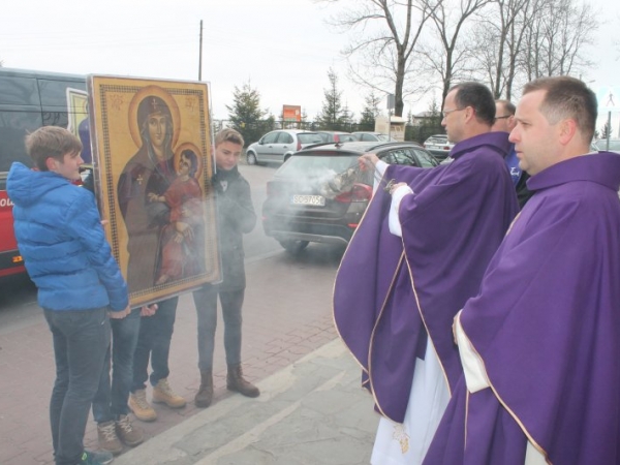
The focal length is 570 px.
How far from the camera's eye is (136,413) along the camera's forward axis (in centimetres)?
367

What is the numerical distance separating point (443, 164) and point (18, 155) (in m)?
4.86

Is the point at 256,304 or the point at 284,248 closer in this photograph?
the point at 256,304

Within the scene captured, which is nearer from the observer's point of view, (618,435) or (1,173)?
(618,435)

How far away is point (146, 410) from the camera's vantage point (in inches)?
145

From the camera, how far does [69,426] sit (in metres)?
2.83

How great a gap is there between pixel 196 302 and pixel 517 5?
106 ft

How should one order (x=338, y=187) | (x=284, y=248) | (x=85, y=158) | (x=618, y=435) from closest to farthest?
(x=618, y=435) → (x=85, y=158) → (x=338, y=187) → (x=284, y=248)

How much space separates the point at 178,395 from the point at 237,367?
46cm

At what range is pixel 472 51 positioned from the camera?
32.3 m

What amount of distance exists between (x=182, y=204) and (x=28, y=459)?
172 centimetres

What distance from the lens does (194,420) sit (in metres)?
3.63

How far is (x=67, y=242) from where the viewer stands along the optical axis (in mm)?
2692

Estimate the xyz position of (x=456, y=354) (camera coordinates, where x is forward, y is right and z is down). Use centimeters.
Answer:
(263, 67, 56)

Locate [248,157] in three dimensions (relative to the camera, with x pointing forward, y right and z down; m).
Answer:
(25.52, -2.75, -3.35)

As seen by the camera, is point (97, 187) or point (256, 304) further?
point (256, 304)

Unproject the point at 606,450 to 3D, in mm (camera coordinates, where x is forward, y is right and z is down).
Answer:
(1764, 905, 665)

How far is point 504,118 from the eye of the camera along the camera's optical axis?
3972 millimetres

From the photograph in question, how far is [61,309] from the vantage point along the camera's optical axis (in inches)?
107

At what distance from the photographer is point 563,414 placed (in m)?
1.78

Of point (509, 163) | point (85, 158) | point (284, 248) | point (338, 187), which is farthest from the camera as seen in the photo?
point (284, 248)

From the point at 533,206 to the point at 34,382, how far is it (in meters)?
3.88

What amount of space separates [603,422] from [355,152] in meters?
6.14
